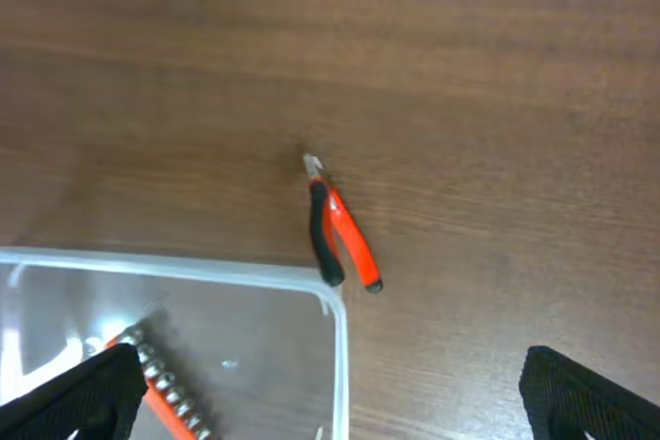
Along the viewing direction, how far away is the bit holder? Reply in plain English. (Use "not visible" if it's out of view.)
Its depth is about 0.308m.

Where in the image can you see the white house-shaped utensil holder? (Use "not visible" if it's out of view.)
not visible

